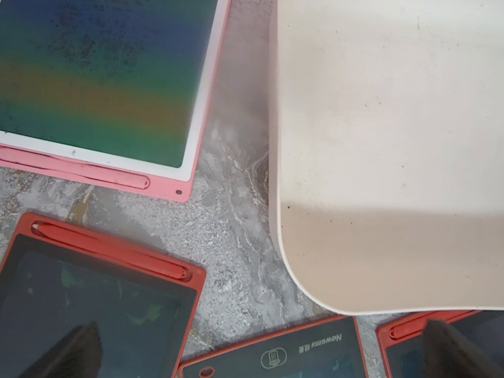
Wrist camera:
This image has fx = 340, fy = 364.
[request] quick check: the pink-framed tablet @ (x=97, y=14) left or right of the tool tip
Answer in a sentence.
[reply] Compared with the jaws, the pink-framed tablet @ (x=97, y=14) is off to the left.
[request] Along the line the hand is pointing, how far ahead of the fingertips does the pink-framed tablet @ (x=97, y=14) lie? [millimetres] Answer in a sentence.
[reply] Along where the gripper points, the separation between its tips and the pink-framed tablet @ (x=97, y=14) is 237 millimetres.
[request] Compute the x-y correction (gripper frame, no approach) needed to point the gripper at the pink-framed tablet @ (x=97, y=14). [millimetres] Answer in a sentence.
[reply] In the tool frame, pointing the fingers straight at the pink-framed tablet @ (x=97, y=14) calls for a shift of 137 millimetres to the left and 54 millimetres up.
